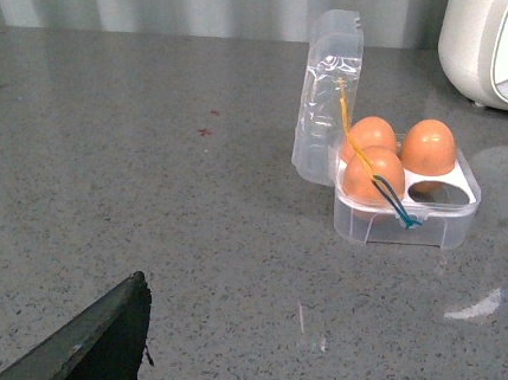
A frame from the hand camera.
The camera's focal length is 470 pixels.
Measured along the approach axis, the fingertips are short of the top egg near <428, 150> by 22.9 centimetres.
With the gripper as reference, the top egg near <428, 150> sits to the right.
